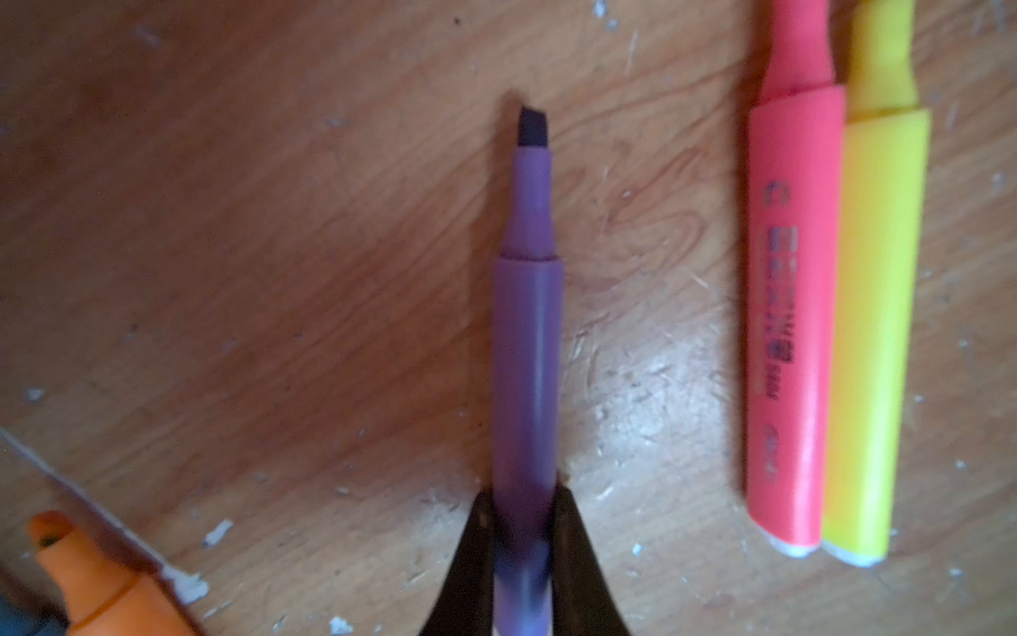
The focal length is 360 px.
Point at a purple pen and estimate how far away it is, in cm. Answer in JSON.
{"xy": [527, 266], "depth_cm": 6.9}
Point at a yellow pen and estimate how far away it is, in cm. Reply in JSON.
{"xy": [888, 122], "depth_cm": 6.8}
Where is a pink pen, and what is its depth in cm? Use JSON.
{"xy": [796, 120], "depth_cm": 6.8}
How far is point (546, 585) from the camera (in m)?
0.064
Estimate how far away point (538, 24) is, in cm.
7.1
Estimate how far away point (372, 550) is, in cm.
10.0
